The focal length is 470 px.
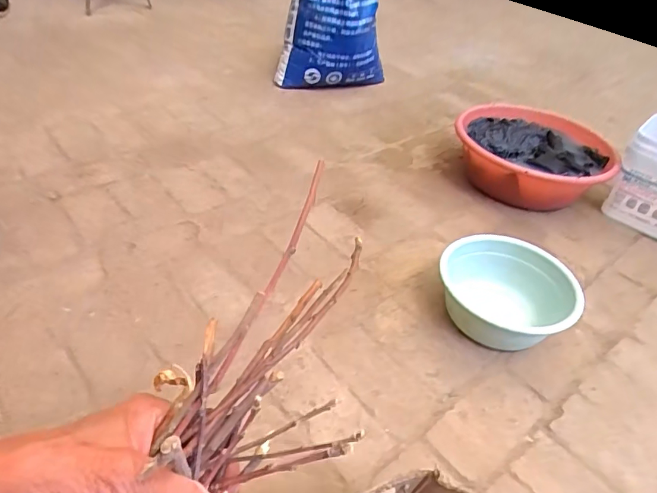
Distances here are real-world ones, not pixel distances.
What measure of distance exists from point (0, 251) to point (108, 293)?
306mm

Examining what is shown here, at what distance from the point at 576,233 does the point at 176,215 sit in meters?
1.024

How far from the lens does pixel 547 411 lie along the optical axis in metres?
0.824

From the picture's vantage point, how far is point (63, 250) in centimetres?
102.2

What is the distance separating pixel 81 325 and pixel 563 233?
1.136 m

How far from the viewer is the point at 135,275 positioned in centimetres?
99.9

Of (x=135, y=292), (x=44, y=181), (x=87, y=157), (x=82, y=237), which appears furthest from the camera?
(x=87, y=157)

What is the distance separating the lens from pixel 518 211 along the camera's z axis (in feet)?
4.129

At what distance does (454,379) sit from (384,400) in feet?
0.462

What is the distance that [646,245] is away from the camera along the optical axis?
121.9 cm

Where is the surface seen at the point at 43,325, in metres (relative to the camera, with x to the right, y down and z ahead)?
(-0.532, 0.148, 0.871)

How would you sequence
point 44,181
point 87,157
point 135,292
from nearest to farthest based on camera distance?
point 135,292
point 44,181
point 87,157

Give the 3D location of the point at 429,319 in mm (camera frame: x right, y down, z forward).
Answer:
(210, 151, 966)

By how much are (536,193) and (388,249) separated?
428 mm

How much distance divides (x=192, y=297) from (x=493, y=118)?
3.328 ft

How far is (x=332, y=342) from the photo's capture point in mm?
895

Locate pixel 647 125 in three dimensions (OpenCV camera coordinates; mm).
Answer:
(797, -303, 1163)

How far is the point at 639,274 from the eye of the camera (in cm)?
113.4

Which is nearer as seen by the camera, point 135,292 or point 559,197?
point 135,292

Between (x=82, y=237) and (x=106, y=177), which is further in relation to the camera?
(x=106, y=177)

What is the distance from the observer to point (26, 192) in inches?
45.48

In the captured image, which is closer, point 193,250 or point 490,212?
point 193,250

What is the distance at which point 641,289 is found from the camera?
1.088m
